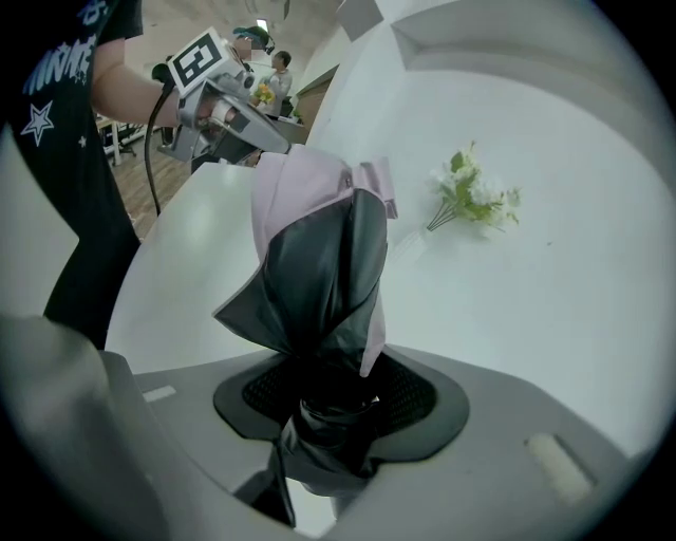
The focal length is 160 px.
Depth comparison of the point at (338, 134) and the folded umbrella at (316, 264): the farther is the point at (338, 134).
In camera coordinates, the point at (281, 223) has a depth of 9.1 centimeters.
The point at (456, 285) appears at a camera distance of 31.1 centimeters.
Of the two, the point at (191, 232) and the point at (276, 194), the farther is the point at (191, 232).
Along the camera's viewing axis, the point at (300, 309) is 8.8 centimeters out.
